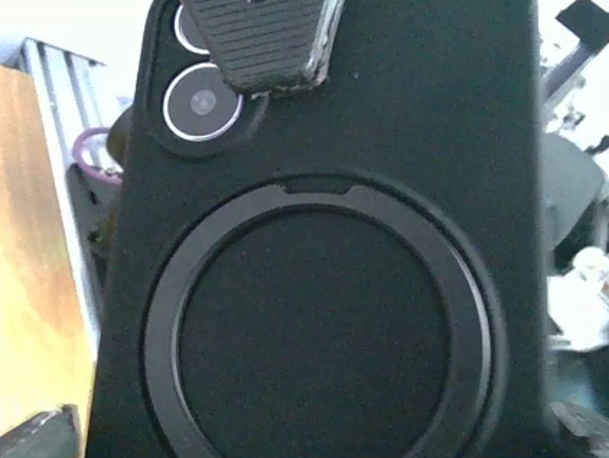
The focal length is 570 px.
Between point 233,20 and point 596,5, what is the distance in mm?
3775

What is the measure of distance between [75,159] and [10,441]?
47.3 cm

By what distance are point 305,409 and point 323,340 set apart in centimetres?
1.1

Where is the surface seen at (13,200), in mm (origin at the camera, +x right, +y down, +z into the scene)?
(-229, -23, 442)

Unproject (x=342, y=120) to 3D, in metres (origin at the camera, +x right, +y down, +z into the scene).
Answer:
(0.006, -0.018, 0.096)

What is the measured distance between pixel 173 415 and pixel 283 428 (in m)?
0.018

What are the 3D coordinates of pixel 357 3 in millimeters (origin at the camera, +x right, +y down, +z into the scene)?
(9, -40, 102)

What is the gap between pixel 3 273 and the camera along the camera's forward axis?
389mm

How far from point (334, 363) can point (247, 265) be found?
0.070ft

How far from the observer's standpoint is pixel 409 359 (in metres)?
0.084

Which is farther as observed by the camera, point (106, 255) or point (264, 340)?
point (106, 255)

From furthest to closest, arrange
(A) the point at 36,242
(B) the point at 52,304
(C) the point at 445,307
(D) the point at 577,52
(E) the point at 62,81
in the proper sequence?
(D) the point at 577,52 > (E) the point at 62,81 > (A) the point at 36,242 > (B) the point at 52,304 > (C) the point at 445,307

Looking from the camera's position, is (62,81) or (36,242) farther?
(62,81)

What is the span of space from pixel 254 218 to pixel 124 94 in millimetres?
619

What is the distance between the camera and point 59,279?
0.415 metres

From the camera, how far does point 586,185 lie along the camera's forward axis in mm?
1503

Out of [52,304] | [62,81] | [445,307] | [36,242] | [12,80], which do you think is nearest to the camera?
[445,307]

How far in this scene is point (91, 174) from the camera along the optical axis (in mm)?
505

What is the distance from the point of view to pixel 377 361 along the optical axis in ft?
0.279

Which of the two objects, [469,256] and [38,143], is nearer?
[469,256]

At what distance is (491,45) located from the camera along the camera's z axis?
3.73 inches

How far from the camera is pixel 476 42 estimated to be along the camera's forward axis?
9.5 cm

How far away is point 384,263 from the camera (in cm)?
8.8
